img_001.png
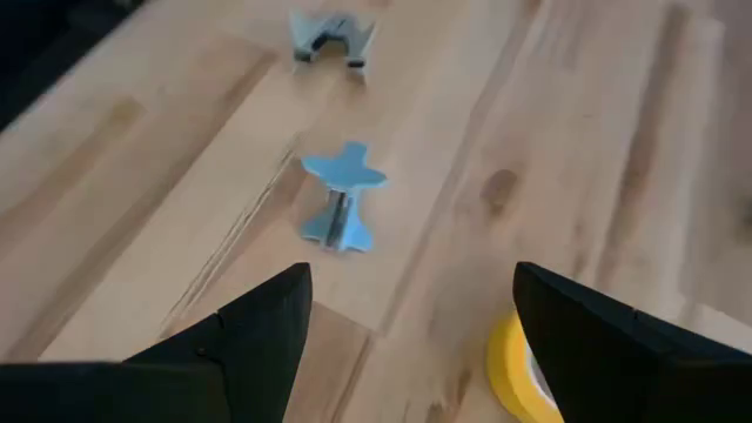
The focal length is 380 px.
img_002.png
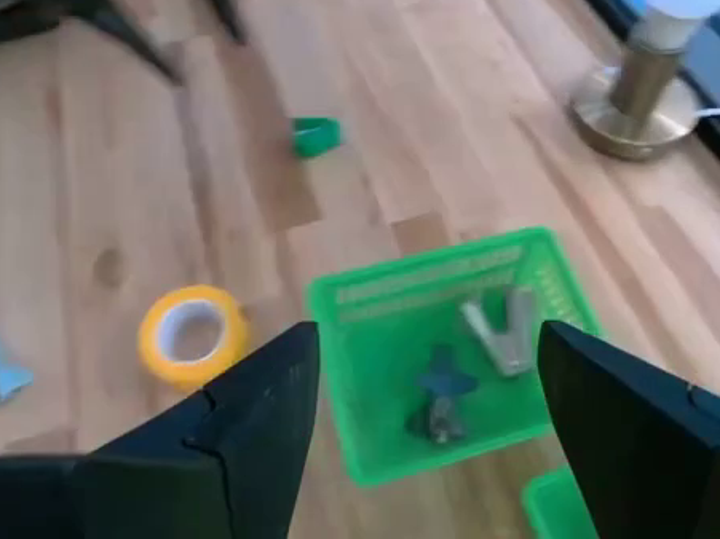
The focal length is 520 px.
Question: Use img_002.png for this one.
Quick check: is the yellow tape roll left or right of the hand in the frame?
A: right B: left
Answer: B: left

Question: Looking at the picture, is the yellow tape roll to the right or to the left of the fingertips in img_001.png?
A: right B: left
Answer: A: right

